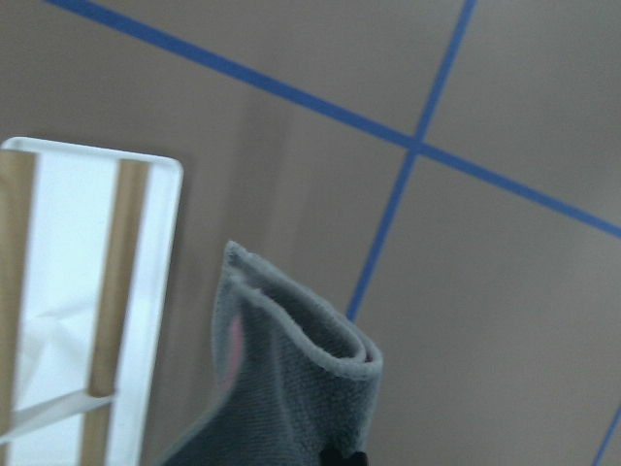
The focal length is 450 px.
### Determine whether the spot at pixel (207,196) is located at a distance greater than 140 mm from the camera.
yes

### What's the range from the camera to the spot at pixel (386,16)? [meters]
0.337

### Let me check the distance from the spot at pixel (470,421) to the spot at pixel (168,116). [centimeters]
40.1

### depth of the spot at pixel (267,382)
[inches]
5.3

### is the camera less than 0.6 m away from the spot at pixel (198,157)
yes

